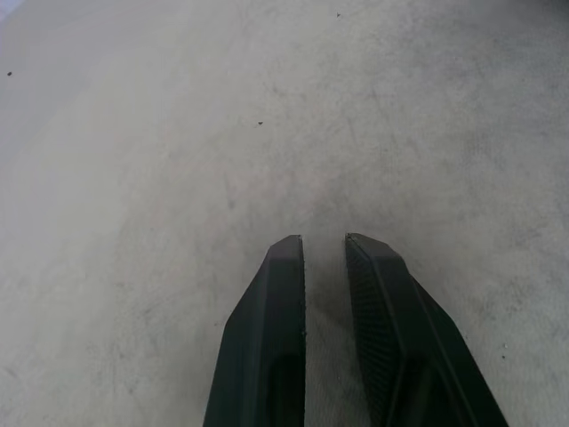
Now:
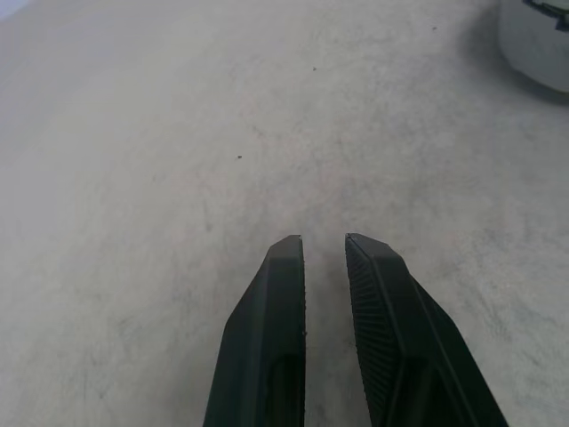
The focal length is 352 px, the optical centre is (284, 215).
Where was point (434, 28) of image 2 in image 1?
out of view
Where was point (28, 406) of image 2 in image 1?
[61, 400]
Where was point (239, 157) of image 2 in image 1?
[260, 123]
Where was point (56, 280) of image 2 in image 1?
[79, 270]
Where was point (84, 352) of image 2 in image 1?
[111, 345]
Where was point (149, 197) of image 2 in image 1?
[167, 175]
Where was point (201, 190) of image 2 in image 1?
[220, 164]
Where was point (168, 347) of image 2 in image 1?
[196, 338]
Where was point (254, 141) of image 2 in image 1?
[275, 104]
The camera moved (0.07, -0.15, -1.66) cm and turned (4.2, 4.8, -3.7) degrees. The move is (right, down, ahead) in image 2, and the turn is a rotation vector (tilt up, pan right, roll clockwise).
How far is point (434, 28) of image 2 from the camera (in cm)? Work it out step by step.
Match in image 1: out of view, so can't triangulate
Depth by eye ≈ 16.6 cm
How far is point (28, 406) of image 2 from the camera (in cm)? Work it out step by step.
Match in image 1: (61, 400)
Lens distortion: small
With the camera's turn undone = (61, 400) rotated by (-4.2, -4.8, 3.7) degrees = (-8, 430)
Parallax in x = -8 − 28 = -36 px
Pixels from centre = -8 − 284 = -292 px
Depth = (focal length × move right − pixels from centre × move ahead) ÷ parallax = (352 × 0.07 − (-292) × (-1.66)) ÷ (-36) = (24.64 − 484.72) ÷ (-36) = -460.08 ÷ (-36) = 12.8 cm
